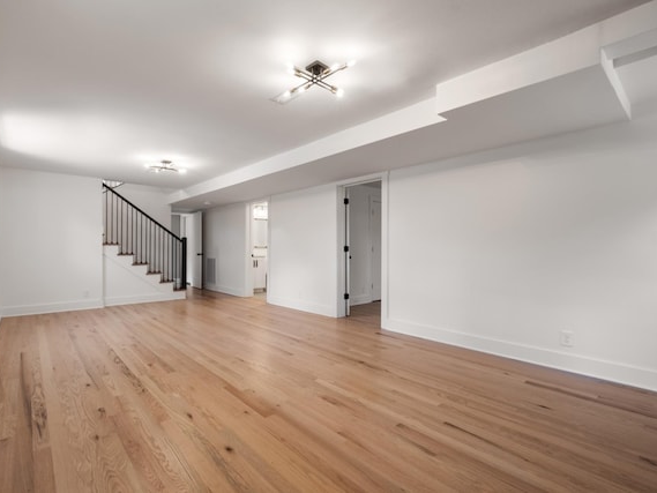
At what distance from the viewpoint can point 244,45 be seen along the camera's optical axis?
224 centimetres

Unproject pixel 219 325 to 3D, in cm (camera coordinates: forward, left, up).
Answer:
(494, 168, -120)

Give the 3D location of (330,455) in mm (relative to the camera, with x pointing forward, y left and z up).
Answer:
(1853, -9, -1188)

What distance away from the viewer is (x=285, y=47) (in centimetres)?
228

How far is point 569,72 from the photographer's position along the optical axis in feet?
7.12

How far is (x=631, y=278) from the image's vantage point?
117 inches

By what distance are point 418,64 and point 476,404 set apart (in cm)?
263

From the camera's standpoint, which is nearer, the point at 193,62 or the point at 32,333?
the point at 193,62

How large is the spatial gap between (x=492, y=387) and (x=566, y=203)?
6.33 ft

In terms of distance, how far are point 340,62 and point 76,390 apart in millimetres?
3352

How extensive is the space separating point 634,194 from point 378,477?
321cm

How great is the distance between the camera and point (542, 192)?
344 cm

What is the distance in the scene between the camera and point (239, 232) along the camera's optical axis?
793cm

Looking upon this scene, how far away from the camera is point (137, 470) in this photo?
5.48ft

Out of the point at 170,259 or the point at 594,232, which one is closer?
the point at 594,232

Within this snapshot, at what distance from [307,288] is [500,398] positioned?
154 inches

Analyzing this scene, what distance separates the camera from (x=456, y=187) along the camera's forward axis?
409 cm

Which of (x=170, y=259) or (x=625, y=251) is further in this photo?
(x=170, y=259)

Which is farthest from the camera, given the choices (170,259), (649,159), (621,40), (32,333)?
(170,259)

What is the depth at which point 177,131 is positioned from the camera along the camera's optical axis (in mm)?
3824

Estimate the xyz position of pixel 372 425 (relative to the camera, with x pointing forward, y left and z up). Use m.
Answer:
(2.19, -0.29, -1.19)

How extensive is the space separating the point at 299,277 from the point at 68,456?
15.1ft

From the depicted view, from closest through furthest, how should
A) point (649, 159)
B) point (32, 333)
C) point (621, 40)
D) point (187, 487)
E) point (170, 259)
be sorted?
point (187, 487) → point (621, 40) → point (649, 159) → point (32, 333) → point (170, 259)
